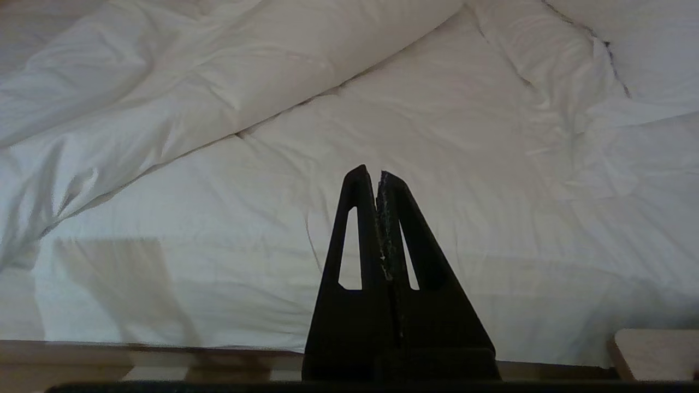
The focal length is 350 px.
How far from the camera would you say the duvet located at (349, 136) is in cm? A rough figure will do. Answer in JSON.
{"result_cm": 52}
How far from the camera would you say the spot at (486, 60) is in cm? A rough figure will do. Answer in JSON.
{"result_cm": 70}
How far from the camera would you say the spot at (319, 45) is in cm? A rough figure will do. Answer in JSON.
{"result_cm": 57}
How far from the camera would you say the spot at (136, 140) is in cm? A rough figure will do. Answer in JSON.
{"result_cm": 44}
How far from the camera would you say the spot at (430, 143) is in cm? A rough figure will do. Answer in JSON.
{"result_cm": 50}
How far from the camera would you say the spot at (286, 100) is in cm? A rough figure will do. Answer in JSON.
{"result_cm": 55}
